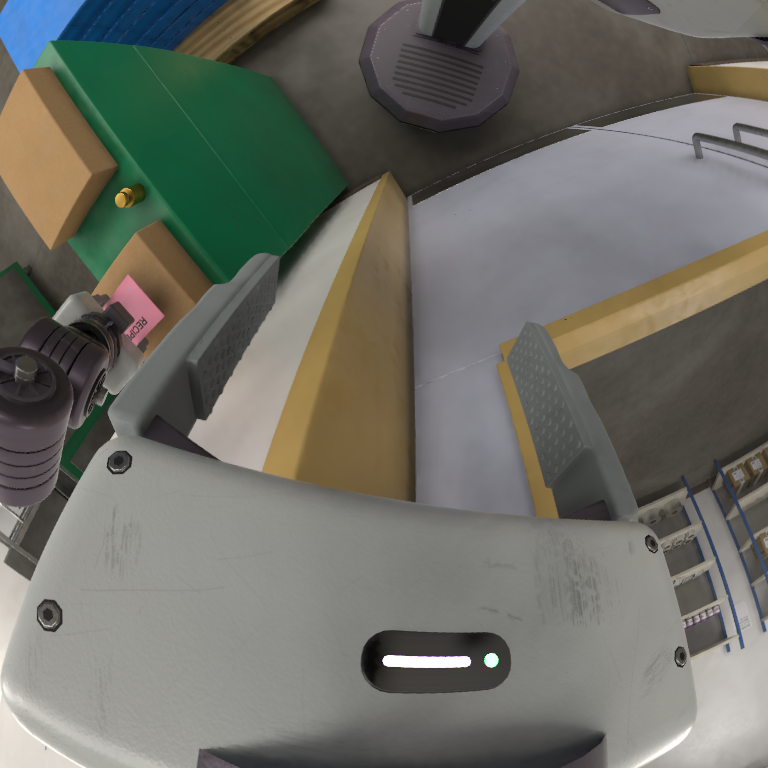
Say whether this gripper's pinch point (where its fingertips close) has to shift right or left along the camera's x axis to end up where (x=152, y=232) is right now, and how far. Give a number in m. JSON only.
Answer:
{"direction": "left", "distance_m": 0.318}

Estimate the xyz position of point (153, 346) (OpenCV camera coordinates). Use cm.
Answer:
(-35.7, -5.8, 46.8)

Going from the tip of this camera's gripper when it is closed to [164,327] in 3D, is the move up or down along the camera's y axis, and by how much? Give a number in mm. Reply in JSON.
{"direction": "up", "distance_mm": 52}

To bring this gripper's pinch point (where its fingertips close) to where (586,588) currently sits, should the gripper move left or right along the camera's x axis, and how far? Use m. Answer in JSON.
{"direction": "right", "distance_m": 0.024}

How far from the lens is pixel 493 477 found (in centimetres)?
27.5

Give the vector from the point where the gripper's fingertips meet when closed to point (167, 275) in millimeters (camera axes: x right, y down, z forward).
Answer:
(-291, -112, 249)

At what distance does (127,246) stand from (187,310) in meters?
0.128

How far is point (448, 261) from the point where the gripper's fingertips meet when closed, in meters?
0.535

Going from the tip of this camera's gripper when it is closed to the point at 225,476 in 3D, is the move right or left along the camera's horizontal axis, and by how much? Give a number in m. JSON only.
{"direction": "left", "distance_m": 0.030}

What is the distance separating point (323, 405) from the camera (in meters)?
0.244

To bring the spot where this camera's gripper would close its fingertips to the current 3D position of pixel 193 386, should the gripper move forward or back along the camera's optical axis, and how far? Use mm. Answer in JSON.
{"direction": "back", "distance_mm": 61}

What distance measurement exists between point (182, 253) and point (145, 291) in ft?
0.246

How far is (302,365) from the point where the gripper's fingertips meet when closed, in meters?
0.167

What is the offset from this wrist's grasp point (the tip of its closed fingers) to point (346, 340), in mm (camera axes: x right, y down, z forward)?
(-41, -9, 175)

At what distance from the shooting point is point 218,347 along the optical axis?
0.087 metres

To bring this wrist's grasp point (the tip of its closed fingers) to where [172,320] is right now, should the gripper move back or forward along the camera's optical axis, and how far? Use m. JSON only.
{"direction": "forward", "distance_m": 0.294}

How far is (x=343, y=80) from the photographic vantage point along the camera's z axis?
1023 mm

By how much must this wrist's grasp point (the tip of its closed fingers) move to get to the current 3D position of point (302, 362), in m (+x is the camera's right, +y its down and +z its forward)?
(-0.077, 0.013, 0.153)

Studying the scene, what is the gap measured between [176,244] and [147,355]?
0.186 metres

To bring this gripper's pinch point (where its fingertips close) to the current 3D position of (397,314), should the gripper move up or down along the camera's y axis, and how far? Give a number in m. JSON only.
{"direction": "up", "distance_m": 0.069}
